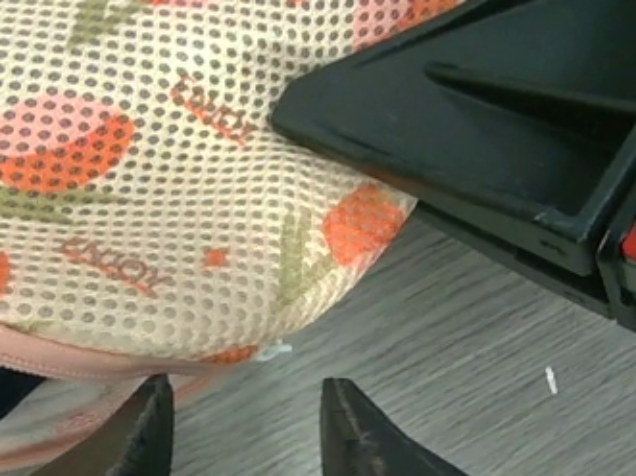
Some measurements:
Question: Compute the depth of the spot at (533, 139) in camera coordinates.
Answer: 5.6 inches

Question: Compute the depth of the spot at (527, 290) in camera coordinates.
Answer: 9.6 inches

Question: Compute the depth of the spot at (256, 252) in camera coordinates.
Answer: 6.1 inches

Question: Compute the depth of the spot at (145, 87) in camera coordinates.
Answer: 6.5 inches

